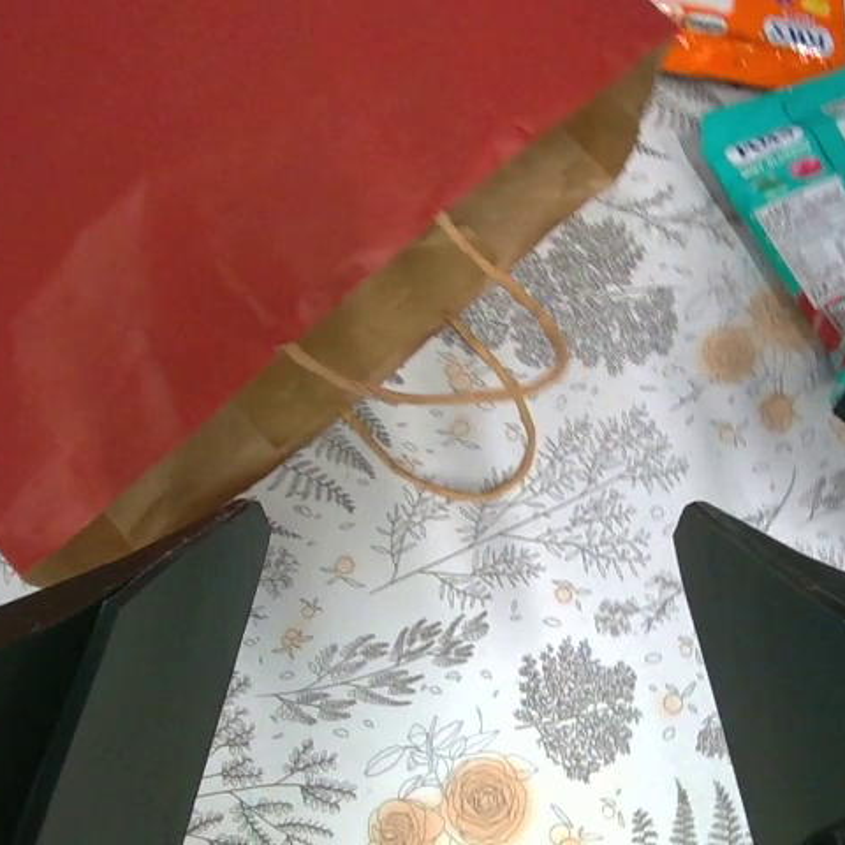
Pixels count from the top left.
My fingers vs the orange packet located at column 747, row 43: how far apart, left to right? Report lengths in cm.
From here, 14.9 centimeters to the right.
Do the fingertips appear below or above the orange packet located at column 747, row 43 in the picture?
In the picture, the fingertips are below the orange packet located at column 747, row 43.
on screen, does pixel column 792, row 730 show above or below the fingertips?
Pixel column 792, row 730 appears below the fingertips in the image.
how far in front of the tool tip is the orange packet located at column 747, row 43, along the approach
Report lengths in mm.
Close to 325 millimeters.
